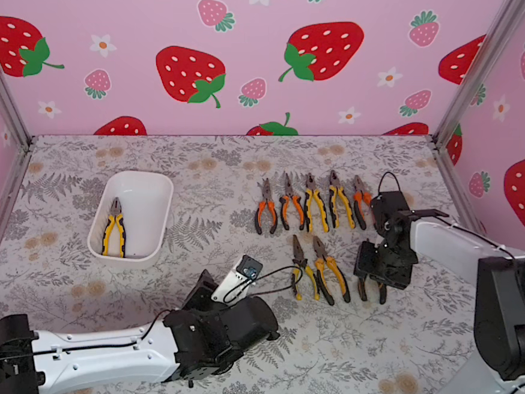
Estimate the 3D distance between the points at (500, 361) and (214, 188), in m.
0.737
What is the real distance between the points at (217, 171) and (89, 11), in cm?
49.3
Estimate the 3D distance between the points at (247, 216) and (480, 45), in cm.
69.1
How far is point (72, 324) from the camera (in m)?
0.901
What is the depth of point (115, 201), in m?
1.072
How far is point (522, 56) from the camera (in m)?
0.958
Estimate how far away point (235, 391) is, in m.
0.816
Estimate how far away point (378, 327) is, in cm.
89.7
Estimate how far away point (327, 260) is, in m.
0.978
